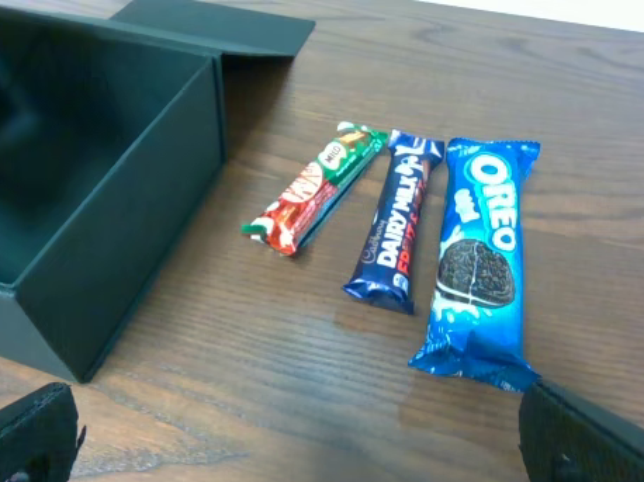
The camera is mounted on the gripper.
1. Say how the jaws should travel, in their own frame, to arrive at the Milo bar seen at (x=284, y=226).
left 5mm, then down 24mm, then forward 169mm
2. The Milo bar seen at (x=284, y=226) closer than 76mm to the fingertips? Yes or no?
no
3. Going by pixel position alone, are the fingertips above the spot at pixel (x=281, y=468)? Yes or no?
yes
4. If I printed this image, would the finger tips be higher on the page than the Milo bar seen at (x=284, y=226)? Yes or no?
no
